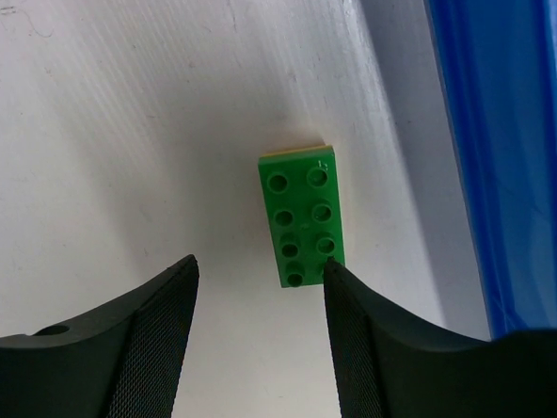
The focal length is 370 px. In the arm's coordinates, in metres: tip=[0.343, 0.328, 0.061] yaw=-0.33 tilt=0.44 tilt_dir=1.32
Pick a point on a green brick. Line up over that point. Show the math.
Green brick: at (298, 179)
Spot straight below the gripper: (266, 215)
Gap right in the picture ≈ 0.015 m
Gap up in the picture ≈ 0.030 m
Picture right, in the arm's axes = (cos(yaw), sin(yaw)) = (cos(-0.33), sin(-0.33)) = (0.946, -0.324)
Picture up, in the arm's axes = (-sin(yaw), cos(yaw)) = (0.324, 0.946)
Move = gap right × picture right + gap up × picture up = 0.015 × (0.946, -0.324) + 0.030 × (0.324, 0.946) = (0.024, 0.024) m
Target = tip + move = (0.343, 0.328) + (0.024, 0.024) = (0.367, 0.352) m
Length of the move = √(0.024² + 0.024²) = 0.034 m
Lined up to begin with (within 0.02 m)? 0.034 ≥ 0.02, so no
